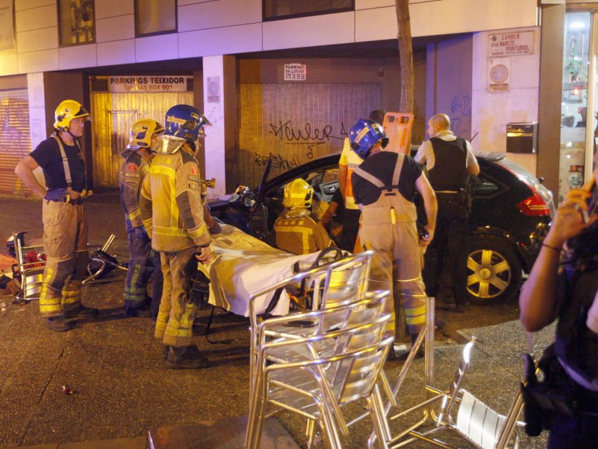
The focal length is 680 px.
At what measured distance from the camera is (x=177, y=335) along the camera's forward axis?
539cm

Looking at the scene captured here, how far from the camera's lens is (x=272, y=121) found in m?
16.5

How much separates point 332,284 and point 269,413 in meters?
0.69

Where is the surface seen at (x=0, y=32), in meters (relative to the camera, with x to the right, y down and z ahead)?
(-9.30, -5.97, 21.10)

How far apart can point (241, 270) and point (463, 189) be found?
9.28ft

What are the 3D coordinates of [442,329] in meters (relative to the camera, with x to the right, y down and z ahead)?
(1.35, 0.99, 6.41)

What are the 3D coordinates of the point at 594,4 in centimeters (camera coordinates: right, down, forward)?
(508, -378, 1166)

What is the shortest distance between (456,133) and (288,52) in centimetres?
468

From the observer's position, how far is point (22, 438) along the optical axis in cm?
423

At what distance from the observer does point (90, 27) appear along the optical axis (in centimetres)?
1862

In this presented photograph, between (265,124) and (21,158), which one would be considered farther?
(21,158)

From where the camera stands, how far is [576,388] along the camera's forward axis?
2151 millimetres

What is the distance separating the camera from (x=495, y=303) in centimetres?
722

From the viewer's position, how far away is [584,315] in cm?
213

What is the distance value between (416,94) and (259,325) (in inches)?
497

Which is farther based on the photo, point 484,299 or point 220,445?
point 484,299

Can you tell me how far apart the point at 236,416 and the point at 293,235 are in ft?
6.17

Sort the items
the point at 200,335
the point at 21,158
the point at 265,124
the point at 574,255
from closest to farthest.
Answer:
1. the point at 574,255
2. the point at 200,335
3. the point at 265,124
4. the point at 21,158

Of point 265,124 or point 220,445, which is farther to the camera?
point 265,124

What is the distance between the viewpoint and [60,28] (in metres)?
19.2

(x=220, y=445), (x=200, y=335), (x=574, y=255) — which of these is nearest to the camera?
(x=574, y=255)

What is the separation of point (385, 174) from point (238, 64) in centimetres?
1178

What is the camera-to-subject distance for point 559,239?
2132mm
